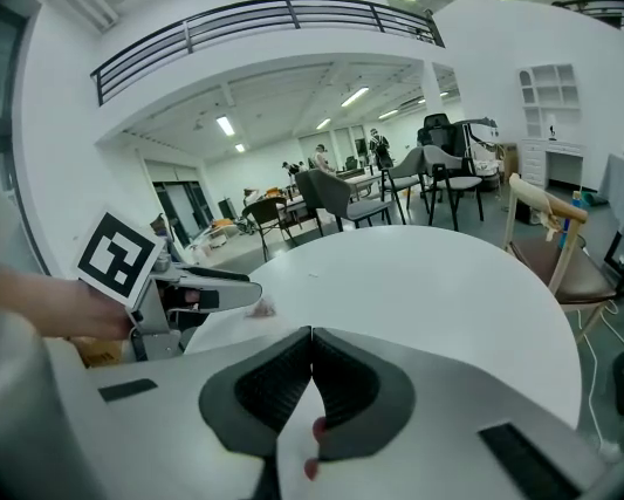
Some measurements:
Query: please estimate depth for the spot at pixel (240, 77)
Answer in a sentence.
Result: From the lens, the spot at pixel (240, 77) is about 2.07 m away.
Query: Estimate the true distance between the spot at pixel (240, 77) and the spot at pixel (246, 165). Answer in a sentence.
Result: From the spot at pixel (240, 77) to the spot at pixel (246, 165) it is 3.31 m.
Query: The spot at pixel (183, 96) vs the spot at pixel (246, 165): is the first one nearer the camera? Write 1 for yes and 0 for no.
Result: 1
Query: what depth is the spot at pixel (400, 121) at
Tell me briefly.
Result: The spot at pixel (400, 121) sits 4.89 m from the camera.
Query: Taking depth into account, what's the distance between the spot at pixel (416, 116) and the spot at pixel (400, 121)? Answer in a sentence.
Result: In the real scene, the spot at pixel (416, 116) and the spot at pixel (400, 121) are separated by 0.56 m, point to point.
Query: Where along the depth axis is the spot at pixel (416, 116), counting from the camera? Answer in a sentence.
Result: The spot at pixel (416, 116) is at a depth of 4.54 m.
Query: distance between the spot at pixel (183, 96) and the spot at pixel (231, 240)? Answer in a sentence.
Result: The actual distance between the spot at pixel (183, 96) and the spot at pixel (231, 240) is close to 3.61 m.
